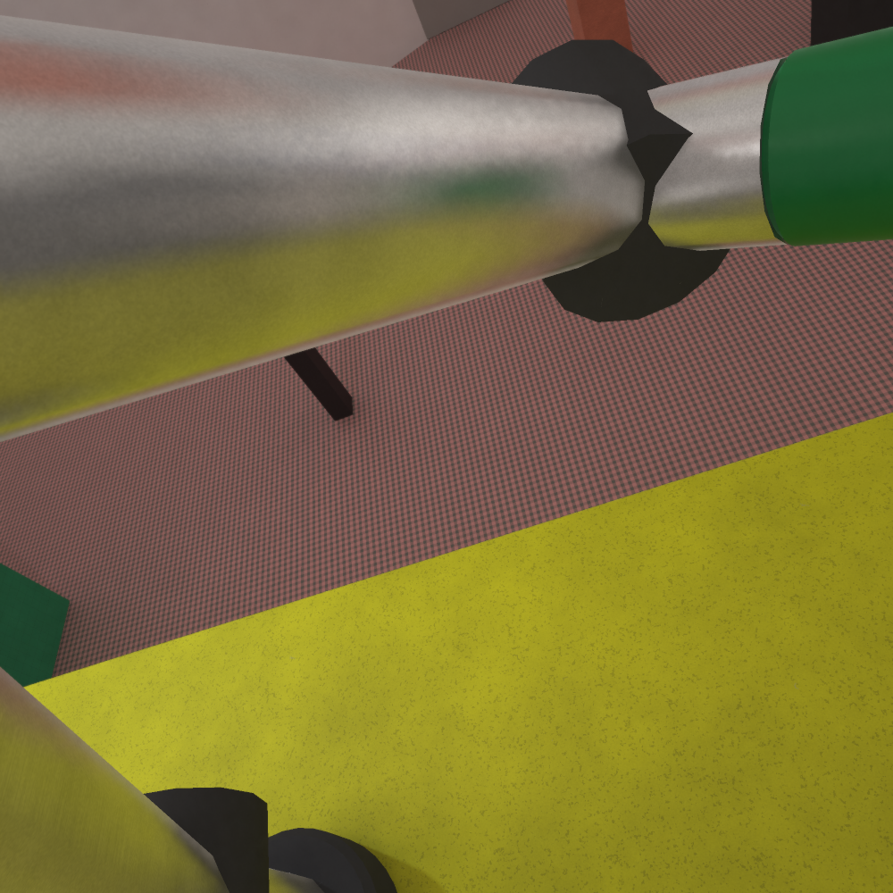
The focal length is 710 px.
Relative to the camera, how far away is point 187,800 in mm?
276

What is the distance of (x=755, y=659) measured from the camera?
0.37 m

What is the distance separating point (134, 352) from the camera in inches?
4.15

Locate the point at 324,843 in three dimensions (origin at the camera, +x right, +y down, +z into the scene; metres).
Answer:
(-0.061, 0.200, 0.359)

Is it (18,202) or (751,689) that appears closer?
(18,202)

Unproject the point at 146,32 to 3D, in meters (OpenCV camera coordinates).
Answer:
(-0.967, -1.333, 2.296)

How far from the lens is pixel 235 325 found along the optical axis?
11.9 cm

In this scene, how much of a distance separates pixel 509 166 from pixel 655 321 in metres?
1.44

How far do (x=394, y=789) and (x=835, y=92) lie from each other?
1.240 ft

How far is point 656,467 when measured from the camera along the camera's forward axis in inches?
52.20

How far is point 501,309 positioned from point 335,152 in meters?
1.64

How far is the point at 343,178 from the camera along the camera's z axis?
128mm

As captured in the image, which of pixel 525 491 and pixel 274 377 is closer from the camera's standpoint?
pixel 525 491

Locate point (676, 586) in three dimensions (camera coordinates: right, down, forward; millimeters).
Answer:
(131, 79, 406)

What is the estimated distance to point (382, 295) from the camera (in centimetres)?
15.0

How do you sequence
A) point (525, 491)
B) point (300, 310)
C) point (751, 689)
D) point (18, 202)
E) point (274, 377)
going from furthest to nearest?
point (274, 377) → point (525, 491) → point (751, 689) → point (300, 310) → point (18, 202)

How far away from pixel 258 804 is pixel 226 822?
0.073 ft

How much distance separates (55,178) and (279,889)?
317mm

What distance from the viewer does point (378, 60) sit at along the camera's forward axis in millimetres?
2736

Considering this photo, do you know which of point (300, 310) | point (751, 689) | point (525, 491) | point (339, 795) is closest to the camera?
point (300, 310)

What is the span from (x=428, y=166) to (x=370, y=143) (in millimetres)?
17

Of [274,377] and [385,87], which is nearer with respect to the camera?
[385,87]

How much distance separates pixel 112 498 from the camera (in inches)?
73.31
